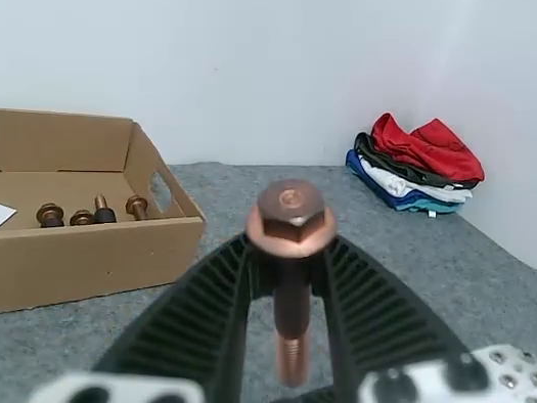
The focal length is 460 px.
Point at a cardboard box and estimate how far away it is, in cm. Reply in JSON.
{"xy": [58, 158], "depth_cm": 47.1}
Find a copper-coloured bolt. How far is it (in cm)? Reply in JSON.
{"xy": [291, 224], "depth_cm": 11.3}
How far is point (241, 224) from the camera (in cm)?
51.6
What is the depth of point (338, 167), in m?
0.778
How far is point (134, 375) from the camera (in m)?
0.079
